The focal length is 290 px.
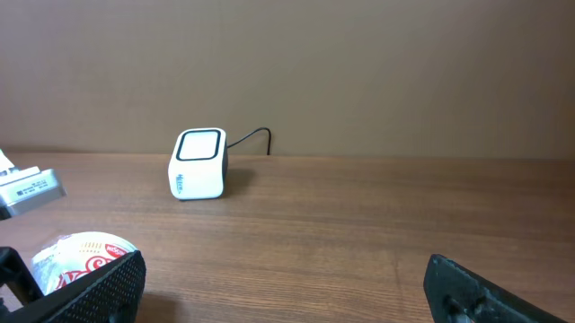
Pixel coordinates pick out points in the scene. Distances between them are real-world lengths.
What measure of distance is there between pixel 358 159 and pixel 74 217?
52.0cm

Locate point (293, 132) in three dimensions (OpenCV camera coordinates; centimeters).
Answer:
(1.8, -6.0, 62.1)

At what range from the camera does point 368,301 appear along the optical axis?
0.975ft

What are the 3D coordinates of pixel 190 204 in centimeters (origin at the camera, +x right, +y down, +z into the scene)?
(-15.7, 7.2, 48.3)

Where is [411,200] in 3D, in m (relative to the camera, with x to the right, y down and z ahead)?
(0.201, 0.064, 0.463)

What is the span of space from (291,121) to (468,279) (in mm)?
549

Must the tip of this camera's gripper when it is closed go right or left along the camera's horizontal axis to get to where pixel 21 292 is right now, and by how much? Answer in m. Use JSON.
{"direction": "left", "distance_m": 0.164}

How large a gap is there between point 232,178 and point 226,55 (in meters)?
0.240

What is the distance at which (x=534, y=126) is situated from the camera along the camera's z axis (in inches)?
21.54

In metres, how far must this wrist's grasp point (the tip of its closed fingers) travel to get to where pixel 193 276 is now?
0.283

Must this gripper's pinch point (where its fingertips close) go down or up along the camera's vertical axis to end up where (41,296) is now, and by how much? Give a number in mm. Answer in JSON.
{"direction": "down", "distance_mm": 57}

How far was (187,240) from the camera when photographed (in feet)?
1.302

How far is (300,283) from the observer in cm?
32.2

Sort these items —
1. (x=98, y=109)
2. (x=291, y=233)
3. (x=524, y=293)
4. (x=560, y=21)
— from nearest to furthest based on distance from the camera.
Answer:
(x=524, y=293) < (x=291, y=233) < (x=560, y=21) < (x=98, y=109)

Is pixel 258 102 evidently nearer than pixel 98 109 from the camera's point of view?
Yes

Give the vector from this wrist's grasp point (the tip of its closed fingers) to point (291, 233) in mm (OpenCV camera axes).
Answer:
(10, 66, 306)

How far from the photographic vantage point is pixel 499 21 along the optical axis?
482 mm

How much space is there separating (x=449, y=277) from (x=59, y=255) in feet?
0.971

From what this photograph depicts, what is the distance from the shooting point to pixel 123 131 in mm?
679

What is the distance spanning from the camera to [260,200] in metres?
0.482

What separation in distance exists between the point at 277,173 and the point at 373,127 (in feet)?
0.711

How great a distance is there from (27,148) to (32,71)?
0.220 m

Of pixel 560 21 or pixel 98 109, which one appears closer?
pixel 560 21

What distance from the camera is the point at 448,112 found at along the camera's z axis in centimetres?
55.8

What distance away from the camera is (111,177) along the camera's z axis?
0.583 metres

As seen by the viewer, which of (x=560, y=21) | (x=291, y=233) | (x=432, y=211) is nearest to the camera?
(x=291, y=233)
